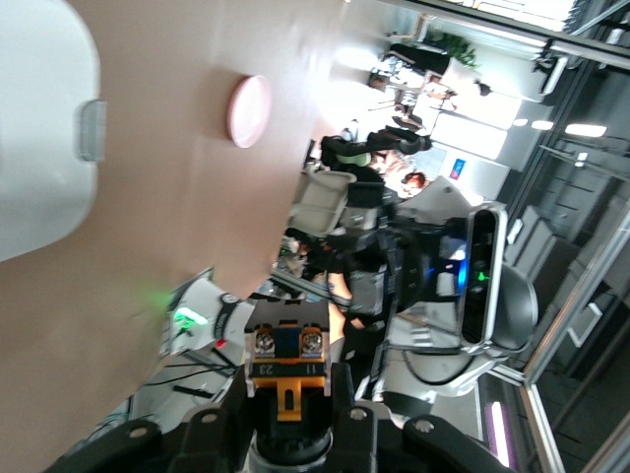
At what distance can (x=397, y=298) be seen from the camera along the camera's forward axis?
296 mm

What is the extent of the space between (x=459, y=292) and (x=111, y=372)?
2.691 ft

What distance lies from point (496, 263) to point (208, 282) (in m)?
0.91

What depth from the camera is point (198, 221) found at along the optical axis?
95.3 cm

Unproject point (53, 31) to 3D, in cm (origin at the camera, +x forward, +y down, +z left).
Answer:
(31.6, -17.5, 22.1)

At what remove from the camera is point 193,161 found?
835 mm

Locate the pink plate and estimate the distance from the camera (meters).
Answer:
(250, 110), 0.969 meters

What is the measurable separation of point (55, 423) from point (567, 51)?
64.51 inches

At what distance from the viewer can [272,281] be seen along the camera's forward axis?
174.8 centimetres

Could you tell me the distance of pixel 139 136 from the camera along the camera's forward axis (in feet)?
2.15

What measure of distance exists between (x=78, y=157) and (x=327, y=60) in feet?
3.94

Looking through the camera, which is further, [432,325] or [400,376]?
[400,376]

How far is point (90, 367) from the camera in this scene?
2.488 feet

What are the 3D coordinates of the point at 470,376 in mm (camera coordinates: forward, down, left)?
(600, 215, -240)

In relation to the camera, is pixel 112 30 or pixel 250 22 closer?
pixel 112 30

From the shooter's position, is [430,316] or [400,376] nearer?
[430,316]

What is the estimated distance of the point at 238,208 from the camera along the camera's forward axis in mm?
1148

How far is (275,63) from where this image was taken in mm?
1026
